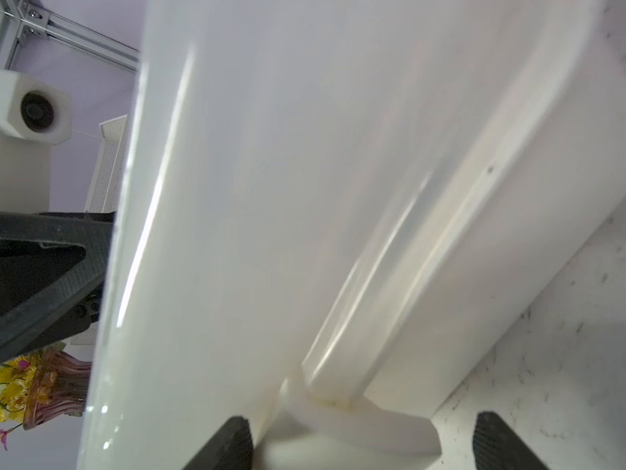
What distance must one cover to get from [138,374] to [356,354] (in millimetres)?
56

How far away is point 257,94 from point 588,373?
120 millimetres

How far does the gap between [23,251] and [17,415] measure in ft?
1.414

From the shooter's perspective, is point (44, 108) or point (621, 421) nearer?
point (621, 421)

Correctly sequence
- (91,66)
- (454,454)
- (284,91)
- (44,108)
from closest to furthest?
(284,91) < (454,454) < (44,108) < (91,66)

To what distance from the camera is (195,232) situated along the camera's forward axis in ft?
0.224

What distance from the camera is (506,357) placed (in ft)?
0.382

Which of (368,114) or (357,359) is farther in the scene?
(357,359)

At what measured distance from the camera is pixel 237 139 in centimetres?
5.7

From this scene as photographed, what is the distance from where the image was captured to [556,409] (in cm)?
9.7

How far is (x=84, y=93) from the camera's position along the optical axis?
683mm

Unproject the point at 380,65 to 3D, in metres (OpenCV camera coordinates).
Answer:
(0.011, -0.024, 0.050)

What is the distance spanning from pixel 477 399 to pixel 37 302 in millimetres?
199

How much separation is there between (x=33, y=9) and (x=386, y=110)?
2.723 ft

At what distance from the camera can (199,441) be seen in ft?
0.345

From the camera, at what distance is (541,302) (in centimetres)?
10.9

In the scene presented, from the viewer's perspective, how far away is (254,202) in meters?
0.064

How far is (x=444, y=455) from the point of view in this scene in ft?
0.437

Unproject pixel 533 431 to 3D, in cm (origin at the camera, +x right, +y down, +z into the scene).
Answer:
(7.7, 6.4, 10.2)

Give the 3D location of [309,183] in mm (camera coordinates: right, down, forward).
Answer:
(0, -9, 61)

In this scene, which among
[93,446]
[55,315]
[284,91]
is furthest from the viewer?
[55,315]

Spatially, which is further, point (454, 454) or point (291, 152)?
point (454, 454)

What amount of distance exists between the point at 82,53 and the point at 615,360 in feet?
2.809
